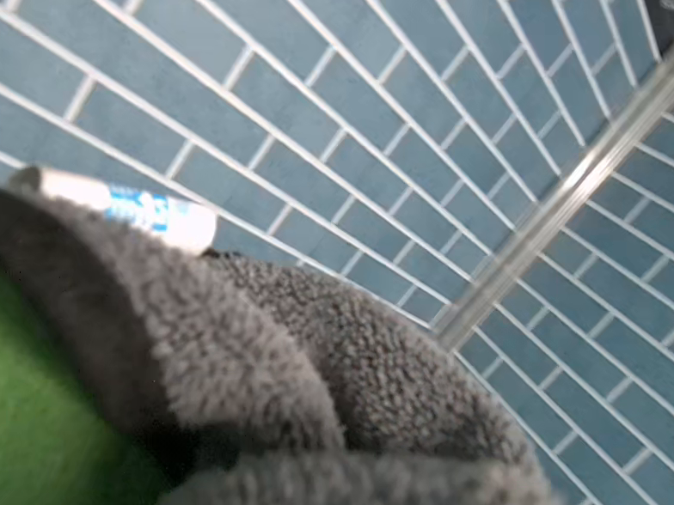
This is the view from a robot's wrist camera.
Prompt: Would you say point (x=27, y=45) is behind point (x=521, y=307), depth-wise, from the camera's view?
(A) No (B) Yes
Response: (A)

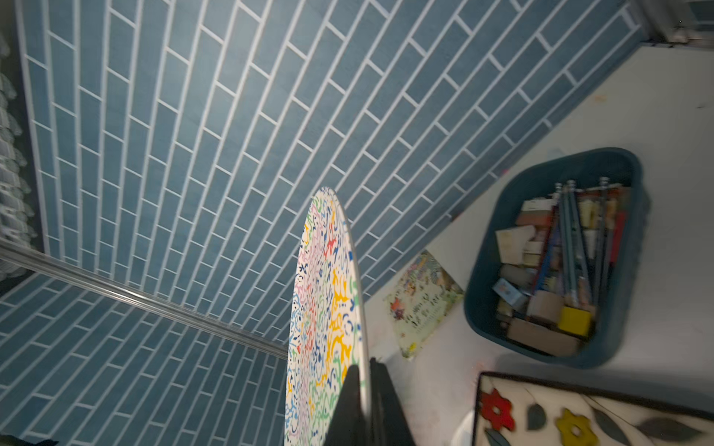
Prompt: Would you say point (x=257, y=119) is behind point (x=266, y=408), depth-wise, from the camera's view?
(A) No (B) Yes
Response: (A)

